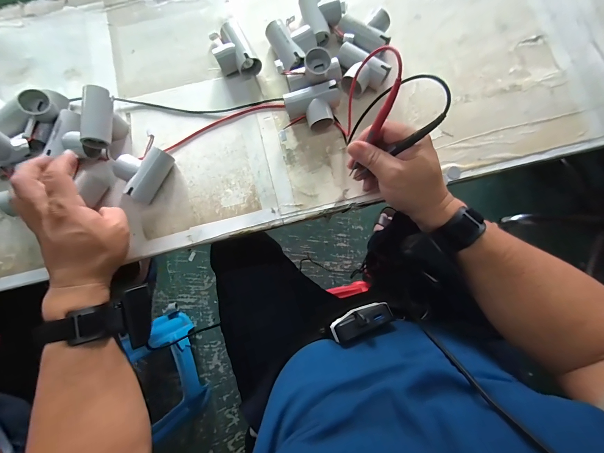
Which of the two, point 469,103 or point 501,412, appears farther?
point 469,103

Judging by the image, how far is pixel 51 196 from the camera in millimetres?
293

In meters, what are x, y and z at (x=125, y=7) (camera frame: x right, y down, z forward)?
(-0.280, -0.347, 0.439)

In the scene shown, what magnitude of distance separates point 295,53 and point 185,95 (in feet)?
0.57

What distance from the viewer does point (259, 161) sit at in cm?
39.0

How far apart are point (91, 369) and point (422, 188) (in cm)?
39.2

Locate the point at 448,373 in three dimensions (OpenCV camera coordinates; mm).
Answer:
(138, 139, 262)

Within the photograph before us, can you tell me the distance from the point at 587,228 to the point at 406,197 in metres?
1.23

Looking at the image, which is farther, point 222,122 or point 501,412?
point 222,122

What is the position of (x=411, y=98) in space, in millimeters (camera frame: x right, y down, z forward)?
(161, -188, 407)

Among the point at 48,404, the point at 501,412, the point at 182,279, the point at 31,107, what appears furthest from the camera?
the point at 182,279

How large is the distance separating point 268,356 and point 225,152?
0.35 meters

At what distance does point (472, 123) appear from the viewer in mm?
396

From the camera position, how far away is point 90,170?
14.61 inches

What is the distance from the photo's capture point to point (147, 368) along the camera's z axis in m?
1.03

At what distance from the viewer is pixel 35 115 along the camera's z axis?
1.185 ft

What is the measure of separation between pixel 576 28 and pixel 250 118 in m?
0.52

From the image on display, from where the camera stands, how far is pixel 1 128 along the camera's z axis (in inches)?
14.91

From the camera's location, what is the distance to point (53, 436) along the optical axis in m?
0.25

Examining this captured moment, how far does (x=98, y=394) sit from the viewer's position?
274 mm

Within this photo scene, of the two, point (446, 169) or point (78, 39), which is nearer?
point (446, 169)

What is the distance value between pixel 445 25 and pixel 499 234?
13.30 inches

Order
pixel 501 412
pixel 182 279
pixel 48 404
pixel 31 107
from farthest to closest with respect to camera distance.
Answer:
pixel 182 279
pixel 31 107
pixel 48 404
pixel 501 412
